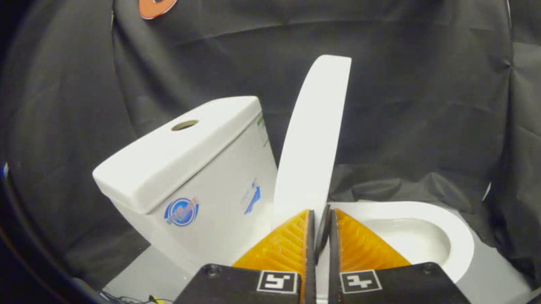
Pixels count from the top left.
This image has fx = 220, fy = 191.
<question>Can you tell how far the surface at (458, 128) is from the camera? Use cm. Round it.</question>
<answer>72 cm.</answer>
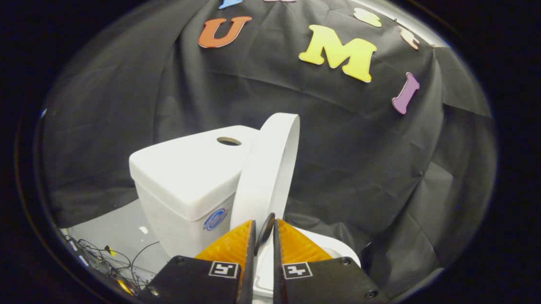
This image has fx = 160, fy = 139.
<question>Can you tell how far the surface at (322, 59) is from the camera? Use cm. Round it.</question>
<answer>65 cm.</answer>
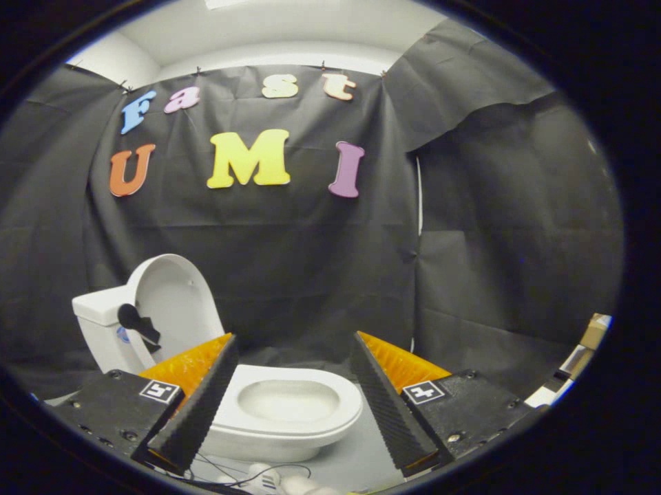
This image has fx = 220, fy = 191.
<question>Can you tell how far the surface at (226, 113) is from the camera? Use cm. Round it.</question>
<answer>88 cm.</answer>
